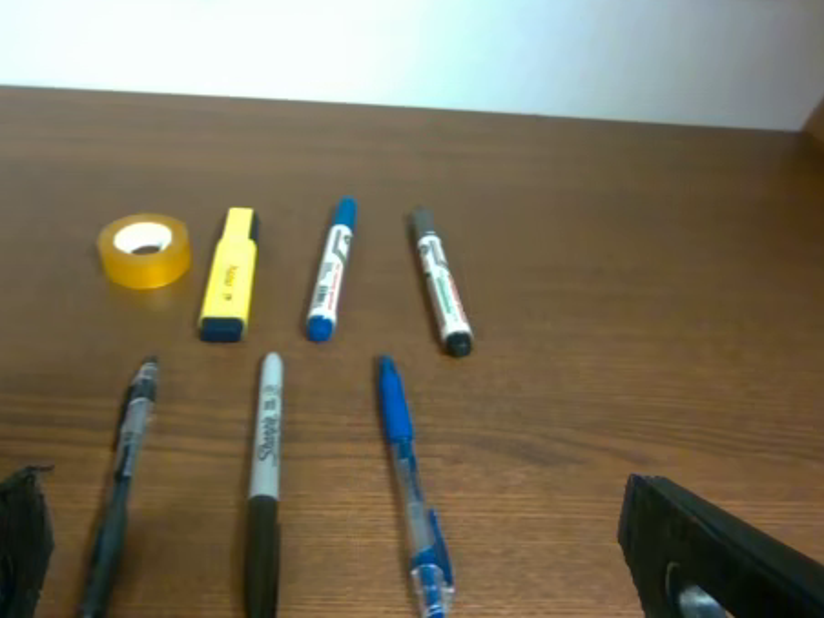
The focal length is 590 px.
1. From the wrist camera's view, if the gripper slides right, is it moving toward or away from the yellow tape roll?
Away from.
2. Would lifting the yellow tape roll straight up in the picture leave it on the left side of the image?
Yes.
